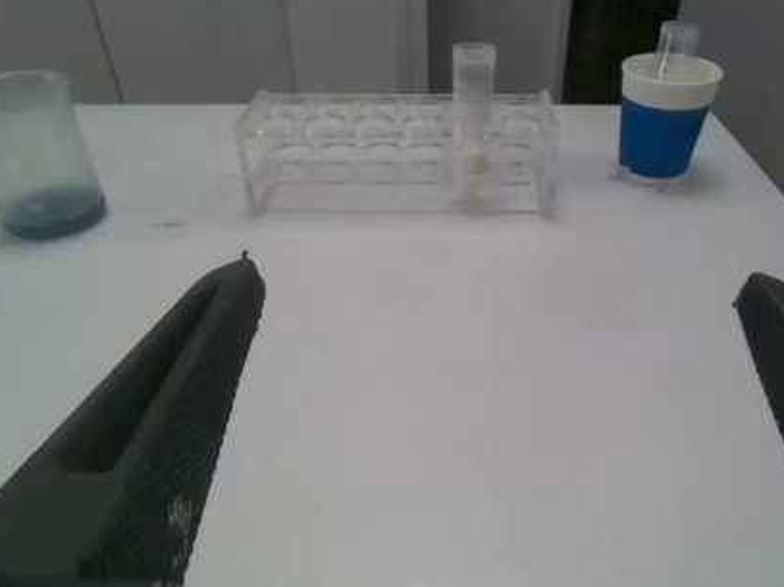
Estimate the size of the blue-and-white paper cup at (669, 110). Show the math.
Physical span ≈ 9.7 cm
Edge pixels: (667, 177), (672, 56)
Span in pixels = √((672 - 667)² + (177 - 56)²) = 121 px
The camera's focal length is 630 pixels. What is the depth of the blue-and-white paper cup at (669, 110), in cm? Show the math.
Depth = focal length × physical span / span in pixels = 630 × 9.7 / 121 = 50.5 cm
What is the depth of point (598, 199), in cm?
50.8
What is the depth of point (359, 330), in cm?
38.2
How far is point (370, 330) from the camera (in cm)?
38.2
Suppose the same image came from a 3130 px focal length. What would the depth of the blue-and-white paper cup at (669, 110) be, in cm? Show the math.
Depth = focal length × physical span / span in pixels = 3130 × 9.7 / 121 = 250.9 cm
